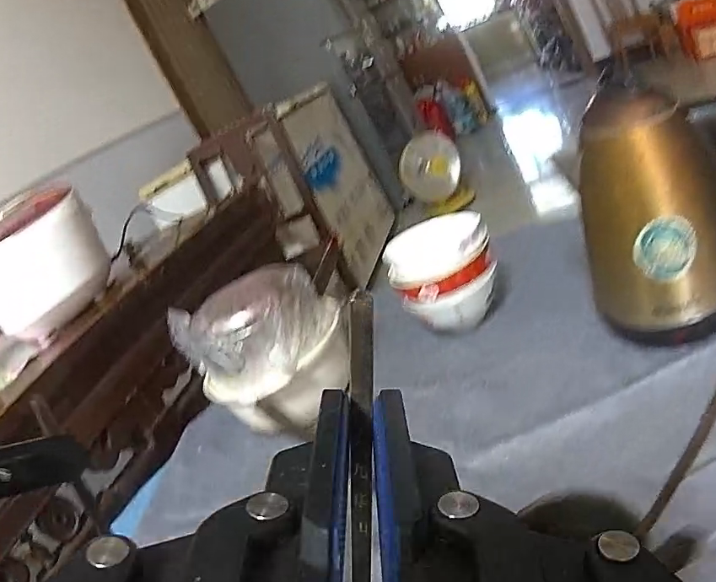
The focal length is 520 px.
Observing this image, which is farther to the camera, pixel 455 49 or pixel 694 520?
pixel 455 49

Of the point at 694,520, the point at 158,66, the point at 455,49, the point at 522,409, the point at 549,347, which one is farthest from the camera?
the point at 455,49

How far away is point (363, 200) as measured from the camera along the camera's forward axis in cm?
257.0

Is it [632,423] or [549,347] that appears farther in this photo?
[549,347]

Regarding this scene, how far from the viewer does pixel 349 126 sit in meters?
2.788

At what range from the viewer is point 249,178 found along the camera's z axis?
1.702 metres

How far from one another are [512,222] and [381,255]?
26.56 inches

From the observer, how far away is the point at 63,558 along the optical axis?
500 millimetres

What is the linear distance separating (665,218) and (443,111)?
393.8 cm

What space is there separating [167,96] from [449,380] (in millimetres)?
2391

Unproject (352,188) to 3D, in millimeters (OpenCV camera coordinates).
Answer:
(-28, -495, 2481)

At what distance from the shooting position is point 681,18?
2.972 m

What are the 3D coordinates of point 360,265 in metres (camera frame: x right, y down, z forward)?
(0.012, -0.115, 2.333)

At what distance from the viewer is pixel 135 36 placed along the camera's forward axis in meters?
2.243

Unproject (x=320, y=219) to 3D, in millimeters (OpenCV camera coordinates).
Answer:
(-124, -233, 1687)

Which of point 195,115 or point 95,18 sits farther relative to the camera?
point 195,115

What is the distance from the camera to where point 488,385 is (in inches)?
19.52

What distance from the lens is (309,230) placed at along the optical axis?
5.680 feet

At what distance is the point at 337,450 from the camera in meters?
0.102

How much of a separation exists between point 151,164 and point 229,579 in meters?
2.395

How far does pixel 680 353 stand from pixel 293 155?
1.449 metres

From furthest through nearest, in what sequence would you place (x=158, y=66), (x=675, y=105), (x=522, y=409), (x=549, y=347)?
(x=158, y=66) > (x=549, y=347) > (x=522, y=409) > (x=675, y=105)

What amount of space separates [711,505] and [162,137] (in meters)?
2.500
